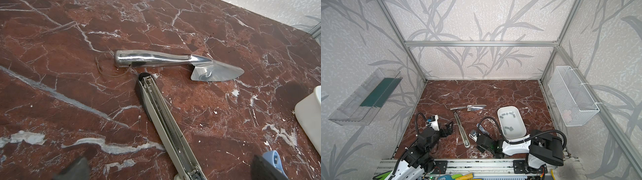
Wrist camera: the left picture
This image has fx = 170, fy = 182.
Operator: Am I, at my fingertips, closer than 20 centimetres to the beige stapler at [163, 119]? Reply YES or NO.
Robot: YES
